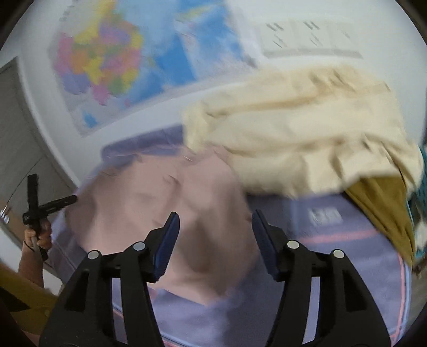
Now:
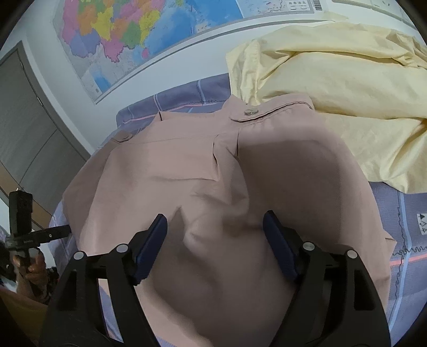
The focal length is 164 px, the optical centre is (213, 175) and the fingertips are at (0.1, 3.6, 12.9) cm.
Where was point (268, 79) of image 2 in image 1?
[207, 133]
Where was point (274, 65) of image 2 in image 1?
[212, 122]
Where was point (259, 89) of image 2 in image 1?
[202, 140]
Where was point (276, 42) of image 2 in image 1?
[214, 104]
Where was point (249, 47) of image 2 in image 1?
[197, 108]
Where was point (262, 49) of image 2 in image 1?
[205, 110]
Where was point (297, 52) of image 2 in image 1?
[227, 111]
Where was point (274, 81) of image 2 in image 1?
[210, 135]
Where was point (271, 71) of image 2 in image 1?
[210, 126]
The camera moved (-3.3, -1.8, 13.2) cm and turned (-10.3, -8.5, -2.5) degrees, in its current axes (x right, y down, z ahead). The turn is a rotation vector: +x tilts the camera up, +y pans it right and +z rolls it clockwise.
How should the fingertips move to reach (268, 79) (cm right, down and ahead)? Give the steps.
Match in image 1: (207, 133)
Lens distortion: too large to triangulate
Depth by eye: about 18.8 cm
Right of the camera: about 7.5 cm
Down from the camera: about -13.0 cm
From the fingertips = (right, down, depth) - fingertips = (7.5, -13.0, 18.8) - (0.1, 3.6, 12.9) = (7.4, -16.6, 5.9) cm
Between the fingers? no
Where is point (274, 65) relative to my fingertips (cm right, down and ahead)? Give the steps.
Match in image 1: (212, 122)
Lens distortion: too large to triangulate
Depth by eye: about 17.8 cm
Right of the camera: about 8.5 cm
Down from the camera: about -15.2 cm
From the fingertips = (right, down, depth) - fingertips = (8.5, -15.2, 17.8) - (0.1, 3.6, 12.9) = (8.4, -18.8, 4.9) cm
Between the fingers? no
